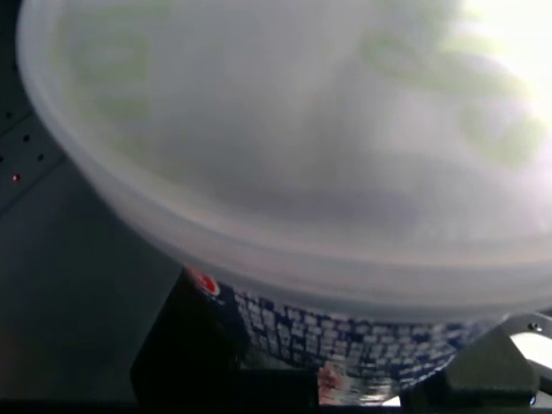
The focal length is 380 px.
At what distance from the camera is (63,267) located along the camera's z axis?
285mm

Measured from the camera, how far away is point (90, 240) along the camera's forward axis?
0.299 meters

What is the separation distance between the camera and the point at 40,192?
317 millimetres

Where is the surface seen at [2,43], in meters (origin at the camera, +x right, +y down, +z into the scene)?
(-0.191, -0.115, 0.265)

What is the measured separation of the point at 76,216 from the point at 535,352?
47.7 cm

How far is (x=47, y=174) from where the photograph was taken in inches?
12.97

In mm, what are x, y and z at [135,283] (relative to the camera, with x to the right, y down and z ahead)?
(-106, 57, 282)

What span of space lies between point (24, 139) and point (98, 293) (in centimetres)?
14.6

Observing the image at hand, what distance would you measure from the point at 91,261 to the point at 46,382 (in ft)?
0.282

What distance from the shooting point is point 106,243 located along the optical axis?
0.980 feet

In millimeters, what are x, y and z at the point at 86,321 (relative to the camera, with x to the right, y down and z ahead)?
(-134, 81, 265)

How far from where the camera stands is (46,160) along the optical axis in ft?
1.095

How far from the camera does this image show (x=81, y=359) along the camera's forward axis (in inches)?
9.91

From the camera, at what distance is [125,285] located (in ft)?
0.921

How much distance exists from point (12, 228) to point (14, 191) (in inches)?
1.51

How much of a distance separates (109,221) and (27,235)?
6.2 centimetres

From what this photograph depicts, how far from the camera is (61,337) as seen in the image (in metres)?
0.258

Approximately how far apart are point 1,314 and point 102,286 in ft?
0.222
